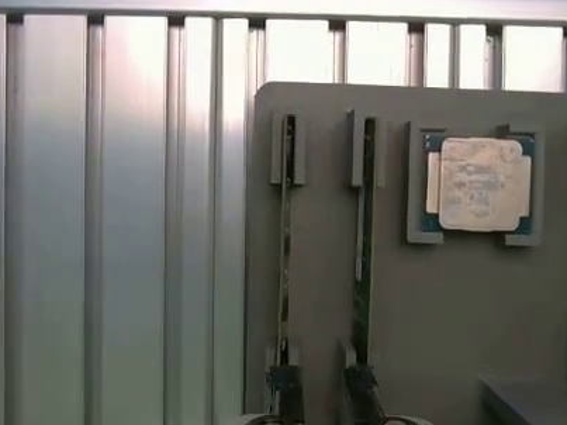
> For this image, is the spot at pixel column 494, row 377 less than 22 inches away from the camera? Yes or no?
yes
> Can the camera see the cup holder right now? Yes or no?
no
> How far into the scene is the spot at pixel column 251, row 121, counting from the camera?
10.8 inches
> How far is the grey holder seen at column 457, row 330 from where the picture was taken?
10.7 inches
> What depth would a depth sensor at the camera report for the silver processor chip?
10.1 inches
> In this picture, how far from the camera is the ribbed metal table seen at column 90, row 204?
10.7 inches
